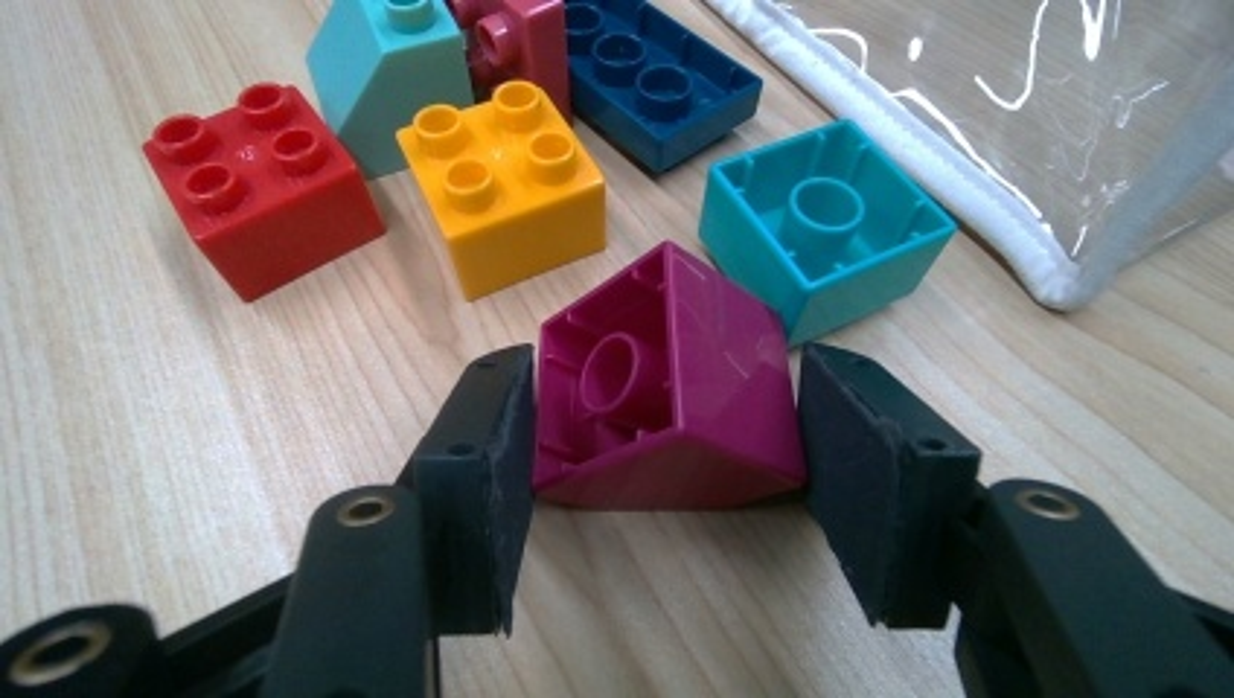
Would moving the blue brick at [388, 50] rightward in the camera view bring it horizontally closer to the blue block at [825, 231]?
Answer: yes
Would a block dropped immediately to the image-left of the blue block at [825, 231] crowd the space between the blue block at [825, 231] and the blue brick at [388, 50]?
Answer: yes
